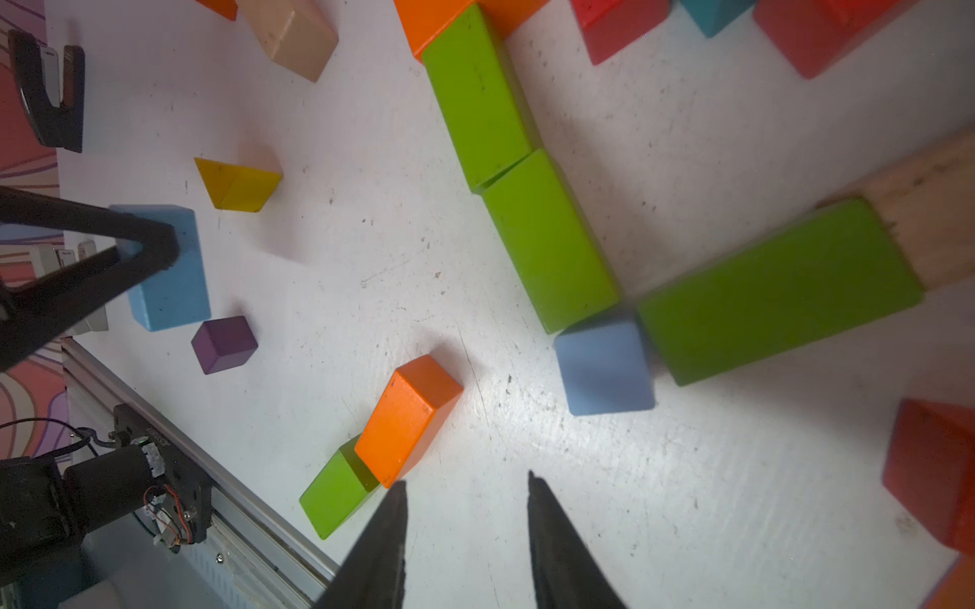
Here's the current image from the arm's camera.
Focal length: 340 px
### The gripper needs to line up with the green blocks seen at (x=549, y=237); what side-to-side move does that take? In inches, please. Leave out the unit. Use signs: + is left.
-1.1

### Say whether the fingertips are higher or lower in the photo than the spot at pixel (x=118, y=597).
higher

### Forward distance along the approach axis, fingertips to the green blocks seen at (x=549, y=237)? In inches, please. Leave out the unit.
2.5

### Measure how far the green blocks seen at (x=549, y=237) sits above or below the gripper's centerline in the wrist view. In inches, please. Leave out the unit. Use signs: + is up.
2.0

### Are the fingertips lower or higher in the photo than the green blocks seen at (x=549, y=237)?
lower

